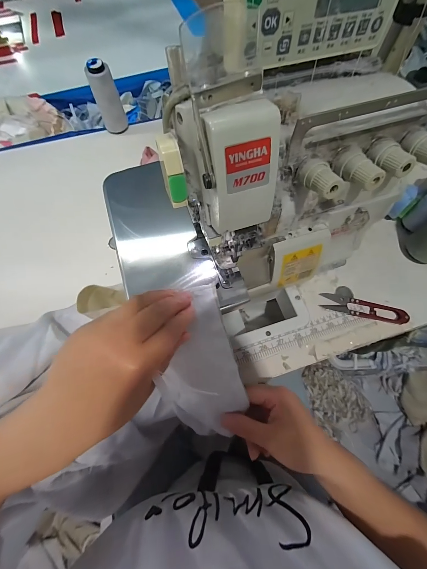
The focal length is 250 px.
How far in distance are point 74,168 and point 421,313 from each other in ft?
2.393

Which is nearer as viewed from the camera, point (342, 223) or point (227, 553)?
point (227, 553)

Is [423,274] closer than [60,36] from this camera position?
Yes

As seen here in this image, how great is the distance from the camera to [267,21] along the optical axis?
0.620 feet

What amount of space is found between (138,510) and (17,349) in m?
0.224

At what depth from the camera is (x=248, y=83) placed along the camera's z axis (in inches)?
6.30

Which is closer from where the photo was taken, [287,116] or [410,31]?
[287,116]

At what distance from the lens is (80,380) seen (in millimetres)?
165

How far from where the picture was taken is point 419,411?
0.980 metres

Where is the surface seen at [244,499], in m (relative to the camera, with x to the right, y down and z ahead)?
(0.035, 0.244, 0.282)

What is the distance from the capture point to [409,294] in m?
0.379

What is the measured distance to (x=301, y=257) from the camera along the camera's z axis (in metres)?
0.296

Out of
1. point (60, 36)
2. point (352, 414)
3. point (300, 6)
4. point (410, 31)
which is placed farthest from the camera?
point (352, 414)

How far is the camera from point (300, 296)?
14.55 inches

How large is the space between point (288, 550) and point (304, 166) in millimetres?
337

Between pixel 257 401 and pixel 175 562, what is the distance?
151 millimetres

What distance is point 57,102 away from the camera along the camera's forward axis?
0.603m

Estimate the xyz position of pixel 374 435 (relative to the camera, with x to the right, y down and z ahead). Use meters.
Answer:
(0.646, 0.603, 0.999)

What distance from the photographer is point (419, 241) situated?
0.371 meters

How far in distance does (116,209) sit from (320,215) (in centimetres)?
23.5

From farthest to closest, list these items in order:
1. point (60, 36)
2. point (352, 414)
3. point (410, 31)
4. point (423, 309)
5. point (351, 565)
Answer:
point (352, 414) > point (60, 36) > point (410, 31) > point (423, 309) > point (351, 565)

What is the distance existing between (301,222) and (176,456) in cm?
54.0

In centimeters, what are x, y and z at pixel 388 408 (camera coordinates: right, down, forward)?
(72.0, 51.0, 102.4)
